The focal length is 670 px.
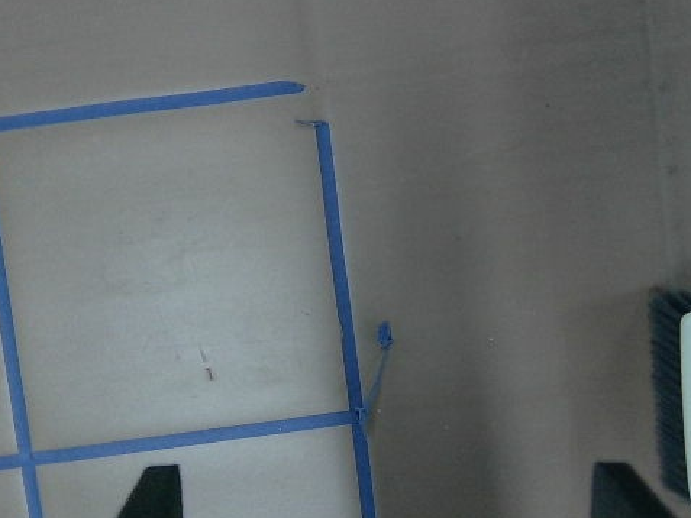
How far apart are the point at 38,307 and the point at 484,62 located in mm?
362

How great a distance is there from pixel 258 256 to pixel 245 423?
121 mm

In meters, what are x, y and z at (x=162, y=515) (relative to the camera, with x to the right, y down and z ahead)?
(-0.035, 0.050, 0.131)

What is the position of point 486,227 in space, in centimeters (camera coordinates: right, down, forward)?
(10.1, -2.2, 48.1)

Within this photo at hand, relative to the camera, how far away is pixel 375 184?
0.48m

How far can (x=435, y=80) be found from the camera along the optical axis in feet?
1.55

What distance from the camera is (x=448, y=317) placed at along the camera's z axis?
19.11 inches

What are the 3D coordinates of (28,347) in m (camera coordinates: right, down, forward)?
(-0.227, 0.064, 0.480)

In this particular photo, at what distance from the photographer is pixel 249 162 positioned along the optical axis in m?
0.47

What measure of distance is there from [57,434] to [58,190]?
0.18m

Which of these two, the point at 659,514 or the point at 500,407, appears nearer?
the point at 659,514

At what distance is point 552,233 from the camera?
0.48 metres

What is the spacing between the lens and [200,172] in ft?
1.55

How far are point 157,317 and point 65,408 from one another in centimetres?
9.3

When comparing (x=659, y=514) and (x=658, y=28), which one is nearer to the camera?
(x=659, y=514)

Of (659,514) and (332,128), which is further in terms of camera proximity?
(332,128)

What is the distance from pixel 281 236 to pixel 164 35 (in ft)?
0.54

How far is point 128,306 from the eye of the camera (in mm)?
480

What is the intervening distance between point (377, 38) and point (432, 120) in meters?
0.07

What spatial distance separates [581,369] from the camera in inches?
19.32

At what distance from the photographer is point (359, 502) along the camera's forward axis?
0.49m
